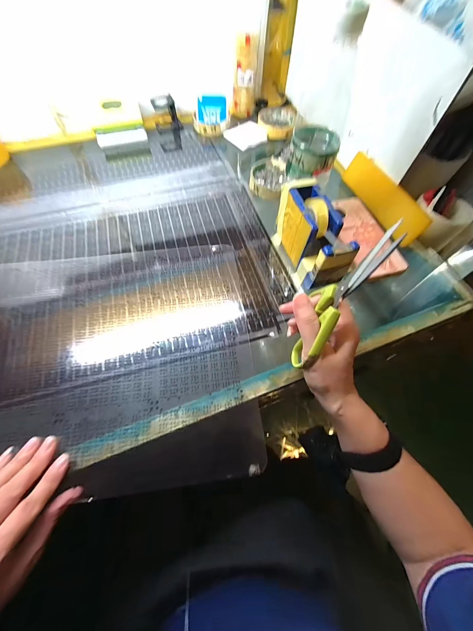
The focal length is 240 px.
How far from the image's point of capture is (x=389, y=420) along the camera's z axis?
107.2 cm

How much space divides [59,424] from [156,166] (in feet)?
1.52

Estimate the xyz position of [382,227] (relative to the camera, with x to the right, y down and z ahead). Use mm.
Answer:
(243, -147, 409)

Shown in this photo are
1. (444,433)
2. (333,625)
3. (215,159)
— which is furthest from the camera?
(444,433)

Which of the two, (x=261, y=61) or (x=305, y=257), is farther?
(x=261, y=61)

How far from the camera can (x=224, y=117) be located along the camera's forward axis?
525mm

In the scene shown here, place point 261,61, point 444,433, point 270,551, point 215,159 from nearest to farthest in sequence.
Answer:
1. point 270,551
2. point 215,159
3. point 261,61
4. point 444,433

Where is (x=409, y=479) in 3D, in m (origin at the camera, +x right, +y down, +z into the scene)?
(0.180, 0.171, 0.254)

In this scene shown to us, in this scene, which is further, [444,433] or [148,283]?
[444,433]

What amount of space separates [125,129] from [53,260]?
342 mm

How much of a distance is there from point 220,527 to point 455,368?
3.139ft

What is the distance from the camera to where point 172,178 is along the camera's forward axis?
1.507 feet

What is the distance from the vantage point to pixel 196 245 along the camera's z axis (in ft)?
1.25

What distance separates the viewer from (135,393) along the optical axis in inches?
10.97

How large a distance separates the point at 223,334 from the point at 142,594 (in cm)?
37.9

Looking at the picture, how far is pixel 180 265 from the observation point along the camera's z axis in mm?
362

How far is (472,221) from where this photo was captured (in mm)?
389

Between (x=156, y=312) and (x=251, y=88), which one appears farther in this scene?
(x=251, y=88)

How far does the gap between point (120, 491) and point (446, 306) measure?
54.8cm

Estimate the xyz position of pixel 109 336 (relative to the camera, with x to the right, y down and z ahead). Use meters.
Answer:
(-0.160, 0.026, 0.308)

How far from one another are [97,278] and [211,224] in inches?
7.59

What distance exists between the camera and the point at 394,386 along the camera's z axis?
1039 millimetres

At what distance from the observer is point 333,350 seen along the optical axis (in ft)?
0.80
